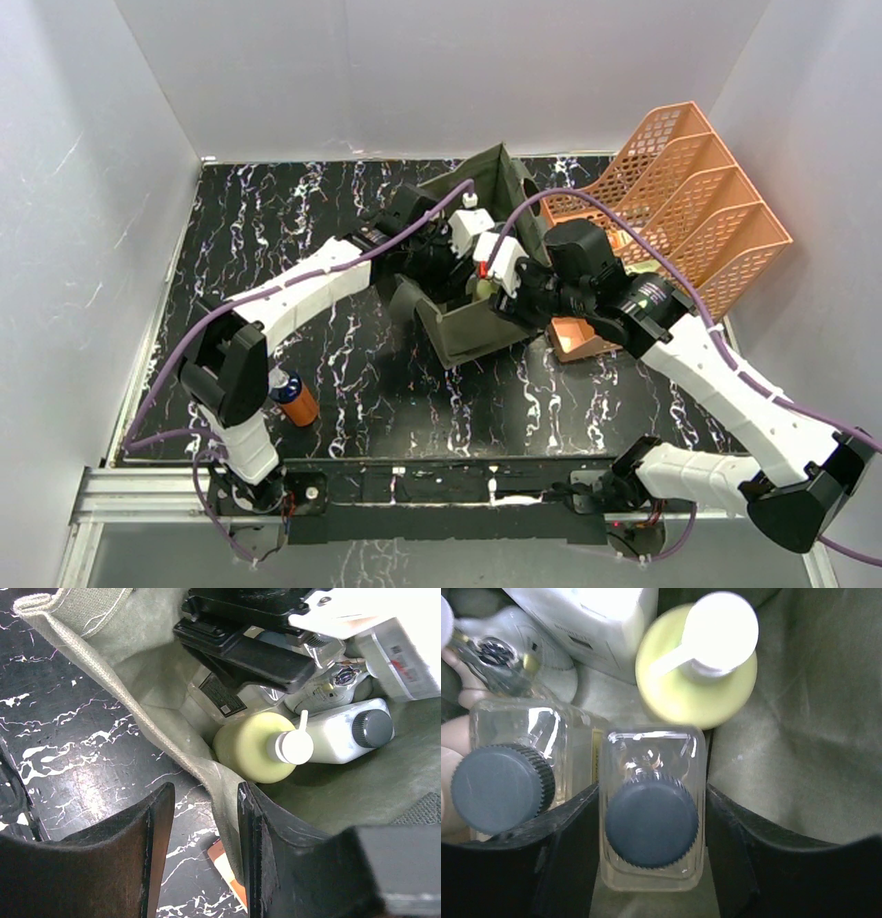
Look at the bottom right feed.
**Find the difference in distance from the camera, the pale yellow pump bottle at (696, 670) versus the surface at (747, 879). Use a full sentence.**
The additional distance from the camera to the pale yellow pump bottle at (696, 670), beyond the surface at (747, 879), is 55 mm.

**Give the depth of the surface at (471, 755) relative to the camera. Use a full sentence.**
The estimated depth of the surface at (471, 755) from the camera is 99 mm.

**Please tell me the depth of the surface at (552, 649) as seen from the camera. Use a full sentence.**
The z-distance from the camera to the surface at (552, 649) is 194 mm.

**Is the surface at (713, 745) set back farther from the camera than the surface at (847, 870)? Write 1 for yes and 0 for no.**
1

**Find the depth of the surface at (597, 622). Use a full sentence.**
Measured from the camera, the surface at (597, 622) is 125 mm away.

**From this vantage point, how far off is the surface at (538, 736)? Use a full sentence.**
The camera sees the surface at (538, 736) at a depth of 114 mm.

